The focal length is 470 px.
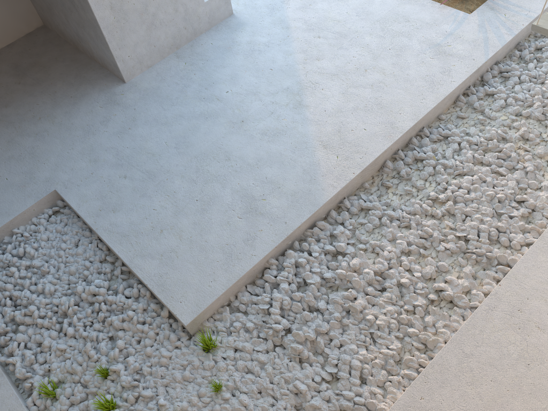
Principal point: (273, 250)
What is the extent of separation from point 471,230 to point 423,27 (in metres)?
1.52

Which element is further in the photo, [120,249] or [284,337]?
[120,249]

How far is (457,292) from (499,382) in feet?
1.39

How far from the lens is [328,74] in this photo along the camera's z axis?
2.84 meters

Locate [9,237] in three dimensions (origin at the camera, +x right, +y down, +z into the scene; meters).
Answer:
(-1.43, -0.07, 2.56)

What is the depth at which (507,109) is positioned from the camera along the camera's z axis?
2.65 metres

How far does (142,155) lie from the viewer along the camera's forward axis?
266 cm

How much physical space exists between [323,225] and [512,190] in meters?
0.95

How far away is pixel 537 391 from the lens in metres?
1.77

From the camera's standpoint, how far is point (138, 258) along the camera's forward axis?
227 centimetres

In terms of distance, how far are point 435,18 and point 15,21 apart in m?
2.94

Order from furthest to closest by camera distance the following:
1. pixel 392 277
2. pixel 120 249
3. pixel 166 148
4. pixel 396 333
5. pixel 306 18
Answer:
pixel 306 18, pixel 166 148, pixel 120 249, pixel 392 277, pixel 396 333

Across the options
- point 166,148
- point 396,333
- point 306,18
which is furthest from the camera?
point 306,18

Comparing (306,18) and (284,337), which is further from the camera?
(306,18)

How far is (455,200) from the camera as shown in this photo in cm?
235

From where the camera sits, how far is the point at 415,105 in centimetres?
260

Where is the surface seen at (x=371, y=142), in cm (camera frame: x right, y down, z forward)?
(51, -57, 249)

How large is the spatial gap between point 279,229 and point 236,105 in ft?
3.13

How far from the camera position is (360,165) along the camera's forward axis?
2412 mm

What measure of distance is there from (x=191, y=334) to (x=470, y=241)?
1.35 m

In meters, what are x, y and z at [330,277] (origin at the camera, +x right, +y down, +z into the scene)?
(0.26, 0.12, 2.15)

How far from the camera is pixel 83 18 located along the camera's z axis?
9.30ft

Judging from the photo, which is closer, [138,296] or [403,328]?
[403,328]
